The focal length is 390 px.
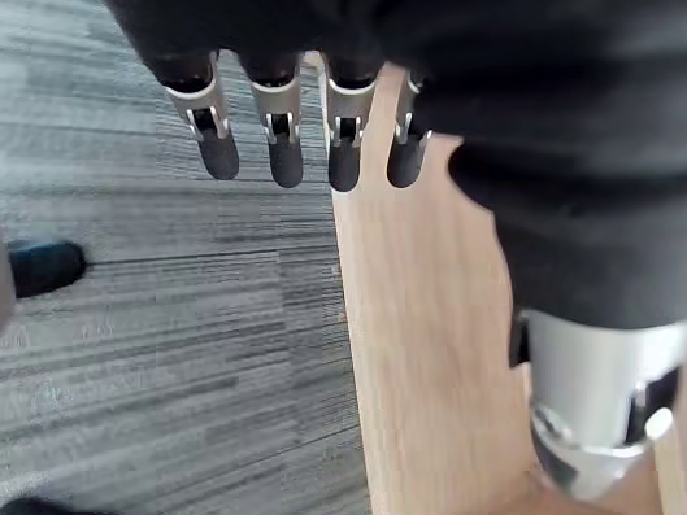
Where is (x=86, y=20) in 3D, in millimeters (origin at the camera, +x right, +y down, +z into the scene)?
(-357, -330, 533)

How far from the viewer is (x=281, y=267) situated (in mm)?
642

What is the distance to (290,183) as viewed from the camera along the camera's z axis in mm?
174

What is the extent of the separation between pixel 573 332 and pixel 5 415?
0.598 m

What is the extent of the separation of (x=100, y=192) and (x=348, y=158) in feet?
1.608

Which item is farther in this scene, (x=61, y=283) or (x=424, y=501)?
(x=424, y=501)

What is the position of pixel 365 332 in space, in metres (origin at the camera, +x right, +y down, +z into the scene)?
(0.036, 0.126, 0.656)

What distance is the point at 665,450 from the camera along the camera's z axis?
0.319 m

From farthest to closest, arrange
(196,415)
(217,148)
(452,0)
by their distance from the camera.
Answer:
(196,415), (217,148), (452,0)

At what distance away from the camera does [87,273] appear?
0.500 metres

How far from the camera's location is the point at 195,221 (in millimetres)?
578

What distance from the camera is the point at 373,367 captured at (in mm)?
650

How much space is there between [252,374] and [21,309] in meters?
0.305

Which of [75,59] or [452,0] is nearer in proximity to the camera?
[452,0]

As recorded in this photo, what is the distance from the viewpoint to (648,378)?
51 millimetres

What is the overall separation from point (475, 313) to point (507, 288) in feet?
0.356

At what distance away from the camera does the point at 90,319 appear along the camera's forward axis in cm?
49.6

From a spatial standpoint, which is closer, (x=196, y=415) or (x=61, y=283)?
(x=61, y=283)

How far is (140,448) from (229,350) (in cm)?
16.2

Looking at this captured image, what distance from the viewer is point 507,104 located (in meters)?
0.043

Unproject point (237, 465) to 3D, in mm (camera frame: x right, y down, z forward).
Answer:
(-155, 302, 570)

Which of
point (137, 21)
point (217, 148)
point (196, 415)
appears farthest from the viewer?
point (196, 415)

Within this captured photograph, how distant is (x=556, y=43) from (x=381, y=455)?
70.4 cm
